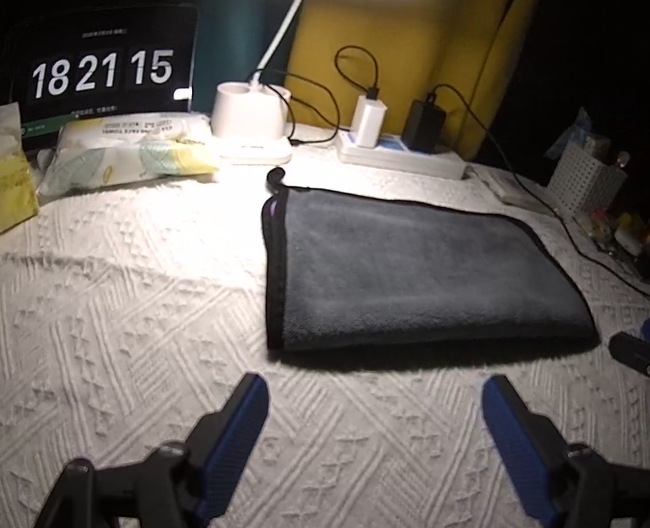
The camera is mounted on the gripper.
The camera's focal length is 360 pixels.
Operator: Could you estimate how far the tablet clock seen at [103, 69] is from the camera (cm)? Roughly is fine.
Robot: Roughly 32 centimetres from the viewpoint.
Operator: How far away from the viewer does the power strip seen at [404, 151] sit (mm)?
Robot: About 456 millimetres.
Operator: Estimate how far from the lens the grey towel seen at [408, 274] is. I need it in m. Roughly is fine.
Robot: Roughly 0.28 metres from the viewpoint.
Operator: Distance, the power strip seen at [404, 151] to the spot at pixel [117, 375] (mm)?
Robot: approx 419 millimetres
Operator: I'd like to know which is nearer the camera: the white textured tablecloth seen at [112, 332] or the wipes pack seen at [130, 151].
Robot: The white textured tablecloth, by the look of it.
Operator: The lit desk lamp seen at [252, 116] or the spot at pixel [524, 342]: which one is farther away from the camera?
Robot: That's the lit desk lamp seen at [252, 116].
